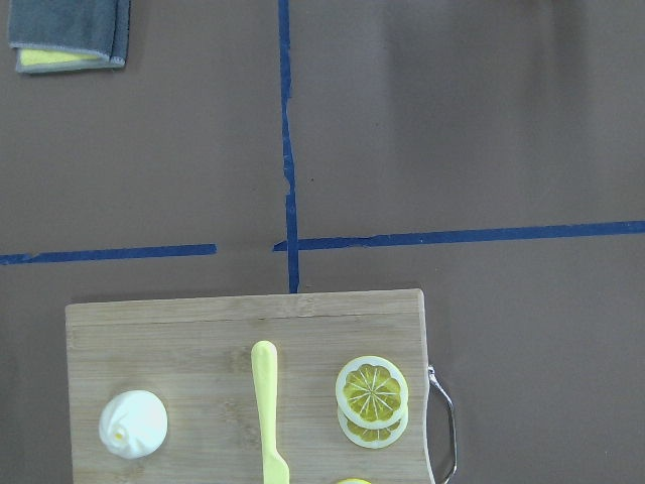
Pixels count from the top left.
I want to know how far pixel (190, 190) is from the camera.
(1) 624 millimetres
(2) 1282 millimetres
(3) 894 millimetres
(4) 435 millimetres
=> 4
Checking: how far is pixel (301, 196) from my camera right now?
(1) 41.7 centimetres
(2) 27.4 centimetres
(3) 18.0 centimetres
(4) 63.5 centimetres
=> 1
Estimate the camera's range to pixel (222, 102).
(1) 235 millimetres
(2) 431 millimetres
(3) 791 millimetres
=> 2
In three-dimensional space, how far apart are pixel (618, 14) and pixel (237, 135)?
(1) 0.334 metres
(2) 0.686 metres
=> 1
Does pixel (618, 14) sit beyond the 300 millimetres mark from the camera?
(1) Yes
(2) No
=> 1
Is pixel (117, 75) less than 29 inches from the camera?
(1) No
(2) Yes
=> 2
